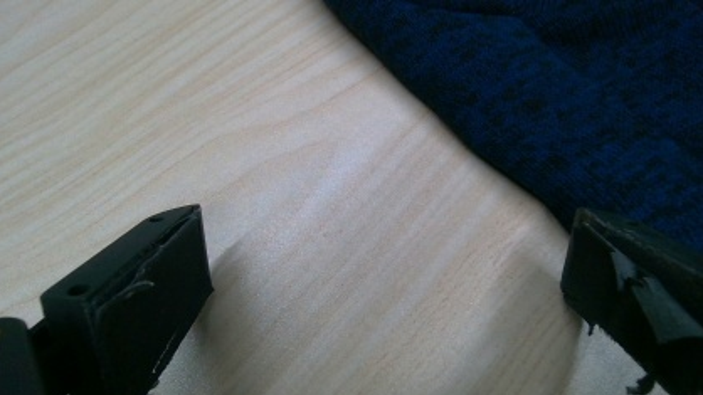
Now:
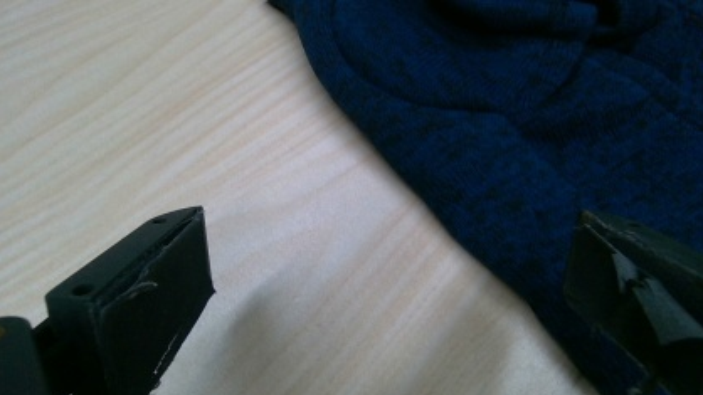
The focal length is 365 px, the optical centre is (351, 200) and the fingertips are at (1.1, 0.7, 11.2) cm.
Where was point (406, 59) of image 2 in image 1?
out of view
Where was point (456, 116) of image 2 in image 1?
[469, 17]
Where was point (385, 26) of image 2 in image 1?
out of view
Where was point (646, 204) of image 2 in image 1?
[680, 101]
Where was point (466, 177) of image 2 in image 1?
[481, 78]
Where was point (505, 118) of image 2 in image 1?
[521, 21]
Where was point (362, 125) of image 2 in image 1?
[367, 34]
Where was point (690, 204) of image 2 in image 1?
out of view
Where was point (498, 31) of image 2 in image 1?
out of view
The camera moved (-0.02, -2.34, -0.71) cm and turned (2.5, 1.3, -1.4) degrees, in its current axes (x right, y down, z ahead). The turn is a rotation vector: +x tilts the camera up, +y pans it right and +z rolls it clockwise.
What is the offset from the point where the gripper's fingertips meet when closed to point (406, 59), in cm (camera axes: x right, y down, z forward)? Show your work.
Match in image 1: out of view, so can't triangulate
Depth by eye ≈ 13.5 cm
Right of the camera = (x − centre x) × depth / focal length = (406 − 351) × 13.5 / 365 = 2.0 cm
Down from the camera = (y − centre y) × depth / focal length = (59 − 200) × 13.5 / 365 = -5.2 cm
Offset = (right, down, depth) − fingertips = (2.0, -5.2, 13.5) − (1.1, 0.7, 11.2) = (0.9, -5.9, 2.3) cm
Between the fingers? no
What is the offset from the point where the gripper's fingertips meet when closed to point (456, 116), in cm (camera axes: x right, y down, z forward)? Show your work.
Match in image 1: (469, 17)
Lens distortion: small
Without the rotation = (469, 17) rotated by (-2.5, -1.3, 1.4) degrees = (462, 40)
Parallax in y = 40 − 116 = -76 px
Pixels from centre = 40 − 200 = -160 px
Depth = (focal length × move down − pixels from centre × move ahead) / parallax = (365 × (-2.34) − (-160) × (-0.71)) / (-76) = (-854.1 − 113.6) / (-76) = -967.7 / (-76) = 12.7 cm
Right of the camera = (x − centre x) × depth / focal length = (456 − 351) × 12.7 / 365 = 3.7 cm
Down from the camera = (y − centre y) × depth / focal length = (116 − 200) × 12.7 / 365 = -2.9 cm
Offset = (right, down, depth) − fingertips = (3.7, -2.9, 12.7) − (1.1, 0.7, 11.2) = (2.6, -3.6, 1.5) cm
Between the fingers? no
